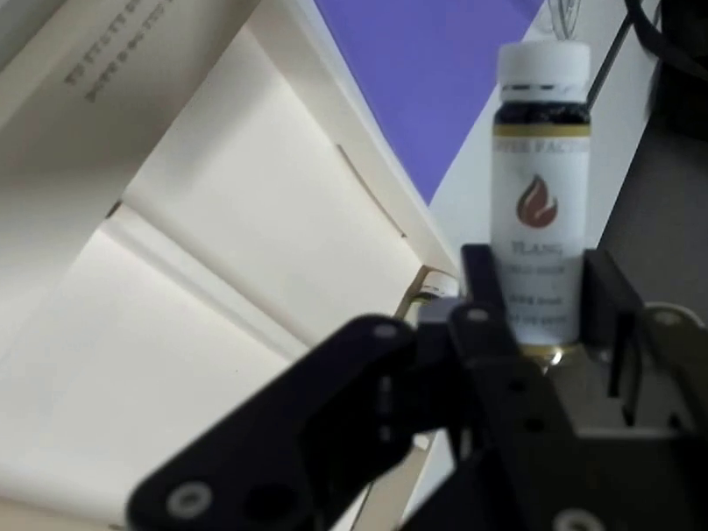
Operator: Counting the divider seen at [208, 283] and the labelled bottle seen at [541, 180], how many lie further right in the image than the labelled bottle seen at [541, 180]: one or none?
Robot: none
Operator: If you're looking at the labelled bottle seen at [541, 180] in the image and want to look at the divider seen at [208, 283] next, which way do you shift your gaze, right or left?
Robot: left
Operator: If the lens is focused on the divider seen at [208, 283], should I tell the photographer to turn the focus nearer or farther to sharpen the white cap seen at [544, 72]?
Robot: nearer
